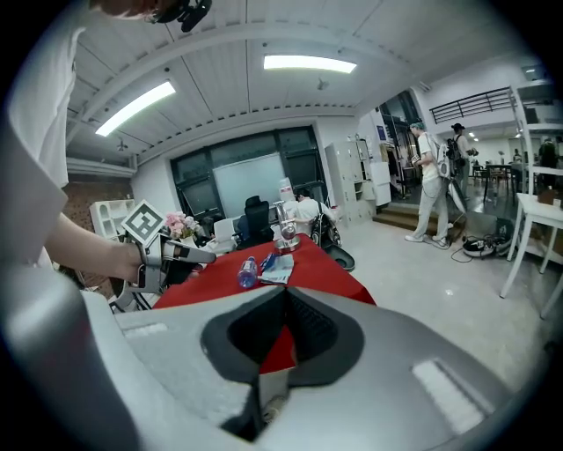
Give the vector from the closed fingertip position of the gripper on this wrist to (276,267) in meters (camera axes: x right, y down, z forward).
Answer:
(-0.029, 0.135, 0.423)

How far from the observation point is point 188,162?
102.72 inches

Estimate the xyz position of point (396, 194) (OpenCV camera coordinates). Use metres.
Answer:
(3.057, -0.753, 3.029)

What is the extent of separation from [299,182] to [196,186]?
2.487m

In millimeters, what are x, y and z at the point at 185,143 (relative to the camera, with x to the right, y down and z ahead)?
(-2095, -1635, 2158)

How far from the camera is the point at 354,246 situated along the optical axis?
1988 millimetres

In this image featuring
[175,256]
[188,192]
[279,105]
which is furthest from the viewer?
[188,192]

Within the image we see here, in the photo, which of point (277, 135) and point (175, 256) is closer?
point (175, 256)

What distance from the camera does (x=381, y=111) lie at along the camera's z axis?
3.070 metres

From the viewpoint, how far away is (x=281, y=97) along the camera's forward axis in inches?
78.41

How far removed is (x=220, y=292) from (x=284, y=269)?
263 millimetres

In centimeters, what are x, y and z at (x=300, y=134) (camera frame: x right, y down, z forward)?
(37.2, -218.8, 299.6)

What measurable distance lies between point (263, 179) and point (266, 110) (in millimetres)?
1528

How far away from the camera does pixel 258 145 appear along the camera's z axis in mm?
2886

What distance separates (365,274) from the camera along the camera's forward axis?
1.338 metres

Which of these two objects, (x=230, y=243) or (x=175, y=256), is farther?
(x=230, y=243)

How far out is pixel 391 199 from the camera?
282.5cm

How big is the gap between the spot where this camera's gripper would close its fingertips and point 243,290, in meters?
0.407

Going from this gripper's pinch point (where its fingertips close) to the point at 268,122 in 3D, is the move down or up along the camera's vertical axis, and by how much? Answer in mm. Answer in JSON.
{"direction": "up", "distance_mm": 2158}

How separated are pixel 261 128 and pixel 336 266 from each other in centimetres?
319.0

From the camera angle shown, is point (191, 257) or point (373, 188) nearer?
point (191, 257)

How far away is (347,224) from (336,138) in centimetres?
205.8

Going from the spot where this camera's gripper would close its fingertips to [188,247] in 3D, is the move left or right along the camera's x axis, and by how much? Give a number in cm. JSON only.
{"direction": "left", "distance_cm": 18.7}

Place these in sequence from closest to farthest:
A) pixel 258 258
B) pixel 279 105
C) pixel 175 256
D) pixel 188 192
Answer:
pixel 175 256, pixel 258 258, pixel 279 105, pixel 188 192

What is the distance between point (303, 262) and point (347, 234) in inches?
87.80

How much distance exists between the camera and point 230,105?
1.844 metres

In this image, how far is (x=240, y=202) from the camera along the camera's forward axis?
9.946 feet
